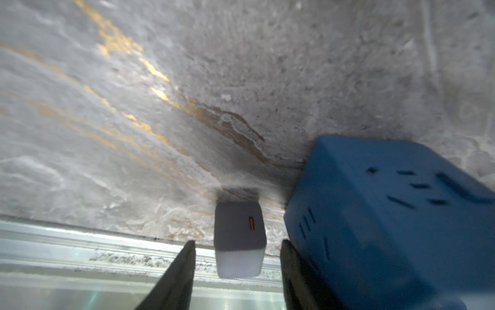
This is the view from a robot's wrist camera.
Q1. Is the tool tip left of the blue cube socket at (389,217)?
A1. Yes

